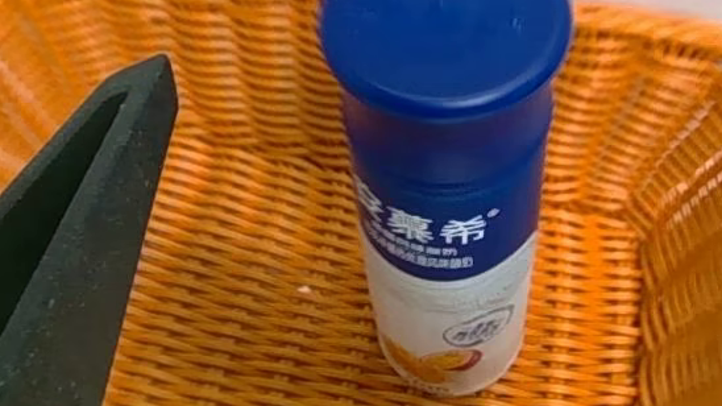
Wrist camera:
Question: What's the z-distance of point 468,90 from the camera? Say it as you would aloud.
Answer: One hundred fifty-eight millimetres.

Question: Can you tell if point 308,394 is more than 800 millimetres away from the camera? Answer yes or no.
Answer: No.

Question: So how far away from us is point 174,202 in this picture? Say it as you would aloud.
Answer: Three hundred fifty-eight millimetres.

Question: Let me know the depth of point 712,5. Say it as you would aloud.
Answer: Three hundred one millimetres.

